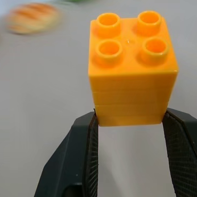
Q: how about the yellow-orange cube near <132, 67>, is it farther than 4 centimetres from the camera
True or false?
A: True
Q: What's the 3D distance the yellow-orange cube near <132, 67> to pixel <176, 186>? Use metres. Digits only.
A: 0.048
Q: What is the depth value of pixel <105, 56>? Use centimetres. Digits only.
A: 7.7
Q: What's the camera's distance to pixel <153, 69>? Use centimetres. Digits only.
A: 7.7
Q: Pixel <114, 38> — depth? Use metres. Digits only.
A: 0.089
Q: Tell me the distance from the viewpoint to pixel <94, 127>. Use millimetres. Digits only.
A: 89
